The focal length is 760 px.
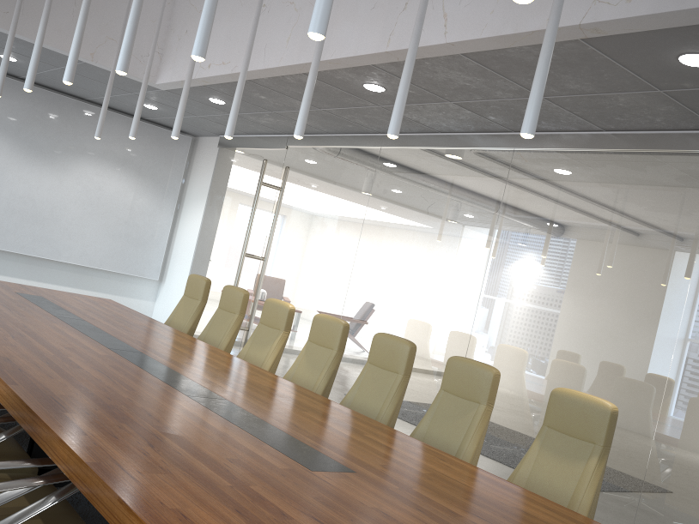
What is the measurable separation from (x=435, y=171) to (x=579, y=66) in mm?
3139

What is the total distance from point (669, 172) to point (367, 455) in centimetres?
384

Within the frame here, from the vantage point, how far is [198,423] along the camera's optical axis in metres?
3.67

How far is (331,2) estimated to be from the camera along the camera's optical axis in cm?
294

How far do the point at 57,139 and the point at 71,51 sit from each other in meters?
6.59

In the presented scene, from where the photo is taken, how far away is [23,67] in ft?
33.0

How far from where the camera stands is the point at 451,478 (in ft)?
12.5

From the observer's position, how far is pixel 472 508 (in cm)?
334

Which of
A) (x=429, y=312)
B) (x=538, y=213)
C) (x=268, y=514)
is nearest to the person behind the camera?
(x=268, y=514)

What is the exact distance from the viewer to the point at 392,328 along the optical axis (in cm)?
831

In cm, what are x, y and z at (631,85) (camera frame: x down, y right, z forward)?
(-123, 196, 537)

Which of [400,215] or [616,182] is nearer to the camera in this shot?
[616,182]

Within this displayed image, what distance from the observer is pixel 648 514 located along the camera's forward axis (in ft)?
19.1

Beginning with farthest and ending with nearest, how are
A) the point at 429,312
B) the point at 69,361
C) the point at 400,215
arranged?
the point at 400,215, the point at 429,312, the point at 69,361

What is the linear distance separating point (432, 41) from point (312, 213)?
4.66 metres

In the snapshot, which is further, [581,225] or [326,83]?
[326,83]

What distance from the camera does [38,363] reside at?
13.6 ft

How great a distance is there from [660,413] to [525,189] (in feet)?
7.96

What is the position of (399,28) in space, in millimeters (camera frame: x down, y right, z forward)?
(-1750, 375, 5735)

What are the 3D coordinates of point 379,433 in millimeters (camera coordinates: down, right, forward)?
(1015, 174, 4505)

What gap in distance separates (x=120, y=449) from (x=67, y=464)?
210 mm

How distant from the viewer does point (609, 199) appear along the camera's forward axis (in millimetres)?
6605
